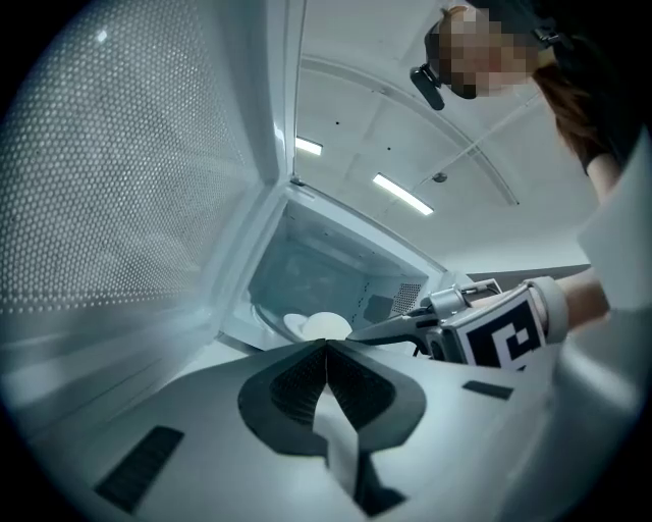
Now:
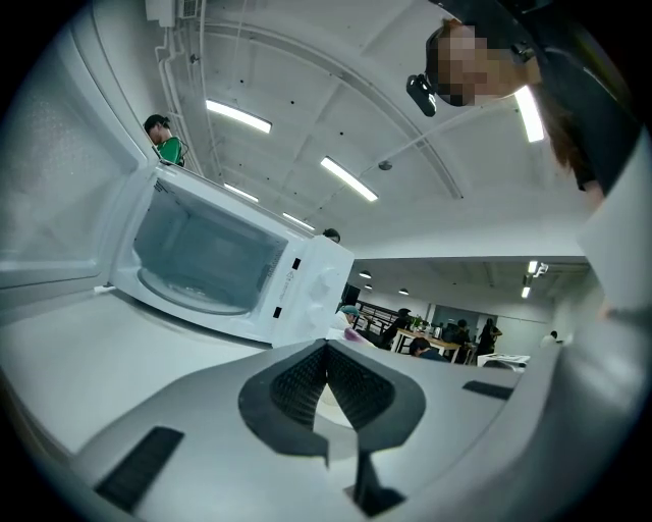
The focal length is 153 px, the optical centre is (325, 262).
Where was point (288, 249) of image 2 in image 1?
[430, 285]
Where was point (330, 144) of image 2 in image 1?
[379, 160]
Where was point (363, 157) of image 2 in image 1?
[414, 171]
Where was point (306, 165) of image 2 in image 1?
[354, 184]
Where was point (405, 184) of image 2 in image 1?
[460, 194]
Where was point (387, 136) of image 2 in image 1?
[437, 146]
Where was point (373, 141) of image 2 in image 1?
[423, 153]
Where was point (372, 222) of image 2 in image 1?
[426, 237]
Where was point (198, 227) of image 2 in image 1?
[296, 254]
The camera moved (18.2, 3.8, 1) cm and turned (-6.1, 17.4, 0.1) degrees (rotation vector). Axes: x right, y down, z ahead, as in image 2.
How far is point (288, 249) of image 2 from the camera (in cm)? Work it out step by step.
In image 1: (430, 285)
Lens distortion: too large to triangulate
Estimated depth ≈ 29.2 cm
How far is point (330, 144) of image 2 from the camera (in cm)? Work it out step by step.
In image 1: (379, 160)
Lens distortion: too large to triangulate
Estimated depth ≈ 280.7 cm
